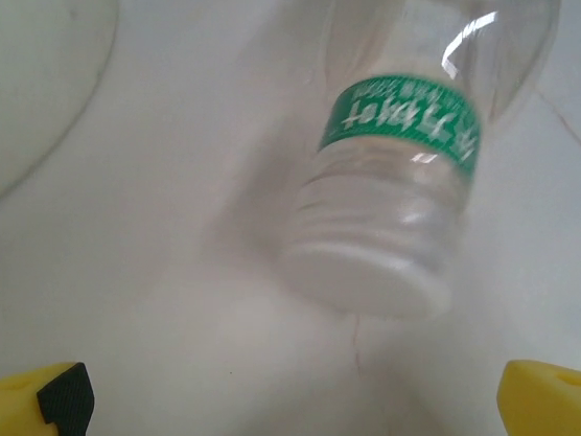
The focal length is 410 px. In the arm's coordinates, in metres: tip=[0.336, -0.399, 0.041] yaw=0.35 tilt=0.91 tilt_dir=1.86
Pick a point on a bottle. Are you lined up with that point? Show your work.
Bottle: at (396, 188)
Spot straight below the gripper: (289, 389)
Offset right in the image ≈ 0.020 m
Offset up in the image ≈ 0.035 m
Image right, in the arm's axes = (cos(yaw), sin(yaw)) = (cos(0.35), sin(0.35)) = (0.939, 0.343)
Image up, in the arm's axes = (-sin(yaw), cos(yaw)) = (-0.343, 0.939)
Move = offset right * image right + offset up * image up = 0.020 * (0.939, 0.343) + 0.035 * (-0.343, 0.939) = (0.007, 0.040) m
Goal = tip + move = (0.336, -0.399) + (0.007, 0.040) = (0.343, -0.359) m
Distance to move = sqrt(0.007^2 + 0.040^2) = 0.041 m
Lined up (within 0.02 m)? 0.041 >= 0.02, so no
